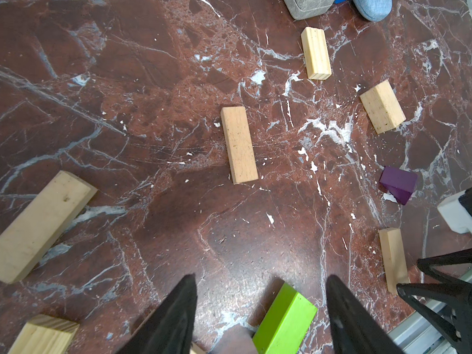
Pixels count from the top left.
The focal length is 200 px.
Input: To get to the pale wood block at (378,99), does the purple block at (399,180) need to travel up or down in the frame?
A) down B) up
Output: B
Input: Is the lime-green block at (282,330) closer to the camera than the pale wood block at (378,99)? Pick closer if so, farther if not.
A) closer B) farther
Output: A
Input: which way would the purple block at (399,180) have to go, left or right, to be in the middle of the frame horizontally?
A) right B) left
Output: B
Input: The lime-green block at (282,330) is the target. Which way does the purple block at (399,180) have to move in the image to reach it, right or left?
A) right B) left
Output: B
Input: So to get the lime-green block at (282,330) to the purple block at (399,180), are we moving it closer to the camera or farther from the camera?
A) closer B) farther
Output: B
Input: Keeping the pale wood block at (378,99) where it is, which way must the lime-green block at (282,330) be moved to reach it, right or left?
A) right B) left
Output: A
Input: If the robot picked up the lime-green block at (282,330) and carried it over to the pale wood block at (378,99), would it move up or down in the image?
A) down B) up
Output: B
